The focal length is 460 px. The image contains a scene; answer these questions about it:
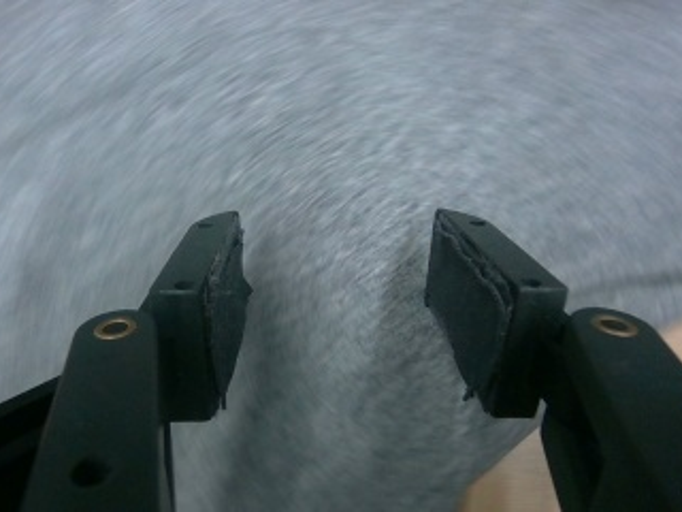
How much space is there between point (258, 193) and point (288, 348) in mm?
38

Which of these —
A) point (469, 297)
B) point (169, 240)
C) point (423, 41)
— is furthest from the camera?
point (423, 41)

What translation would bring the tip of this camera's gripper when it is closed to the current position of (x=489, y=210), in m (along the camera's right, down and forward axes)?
(0.034, -0.013, 0.000)

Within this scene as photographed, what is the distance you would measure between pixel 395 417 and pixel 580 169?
0.245 feet

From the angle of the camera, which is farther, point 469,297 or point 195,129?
point 195,129

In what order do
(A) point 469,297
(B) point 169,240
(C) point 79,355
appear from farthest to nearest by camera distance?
(B) point 169,240 → (A) point 469,297 → (C) point 79,355

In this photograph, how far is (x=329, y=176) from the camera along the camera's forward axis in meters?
0.113

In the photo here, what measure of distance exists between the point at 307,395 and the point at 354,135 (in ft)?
0.210

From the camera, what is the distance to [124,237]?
107 millimetres

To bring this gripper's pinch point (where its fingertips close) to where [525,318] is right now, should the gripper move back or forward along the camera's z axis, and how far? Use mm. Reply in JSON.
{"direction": "back", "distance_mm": 38}

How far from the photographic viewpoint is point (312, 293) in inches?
4.07

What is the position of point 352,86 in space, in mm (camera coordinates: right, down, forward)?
(3, -45, 123)

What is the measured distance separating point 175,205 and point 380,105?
0.191 ft

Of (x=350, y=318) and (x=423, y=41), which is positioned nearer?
(x=350, y=318)

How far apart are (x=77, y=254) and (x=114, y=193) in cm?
1.8

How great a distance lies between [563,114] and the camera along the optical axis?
12.3 cm

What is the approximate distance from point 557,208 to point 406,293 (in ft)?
0.140

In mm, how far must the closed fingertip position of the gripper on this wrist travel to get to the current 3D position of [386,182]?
22

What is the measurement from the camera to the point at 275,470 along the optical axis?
0.092m

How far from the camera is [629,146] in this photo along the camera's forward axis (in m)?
0.120

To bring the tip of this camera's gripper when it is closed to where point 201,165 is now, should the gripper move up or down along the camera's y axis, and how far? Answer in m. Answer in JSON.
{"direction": "up", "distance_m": 0.025}

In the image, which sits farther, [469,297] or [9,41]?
[9,41]

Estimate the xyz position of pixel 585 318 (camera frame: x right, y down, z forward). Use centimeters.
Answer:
(3.6, 0.9, 7.2)

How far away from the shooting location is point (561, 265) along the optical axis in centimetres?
10.9

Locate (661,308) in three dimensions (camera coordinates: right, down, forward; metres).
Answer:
(0.071, 0.012, 0.109)

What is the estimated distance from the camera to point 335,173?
0.113 metres

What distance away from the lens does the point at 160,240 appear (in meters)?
0.107
